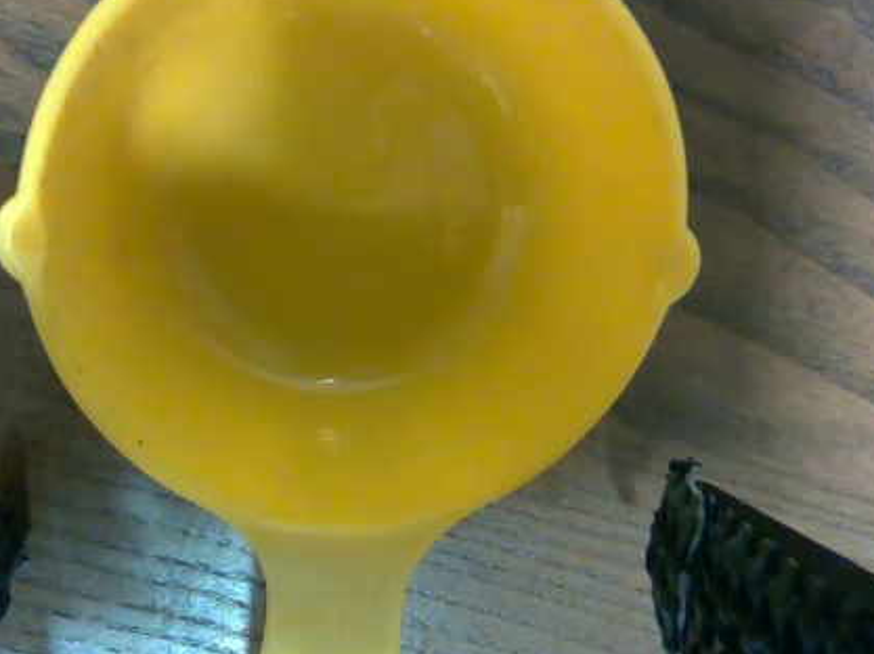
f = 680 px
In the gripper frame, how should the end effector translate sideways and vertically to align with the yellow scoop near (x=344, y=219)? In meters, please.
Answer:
right 0.002 meters / up 0.039 meters
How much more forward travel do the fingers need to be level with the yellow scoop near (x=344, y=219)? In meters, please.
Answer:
~0.017 meters
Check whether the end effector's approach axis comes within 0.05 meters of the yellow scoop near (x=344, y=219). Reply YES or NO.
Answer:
YES
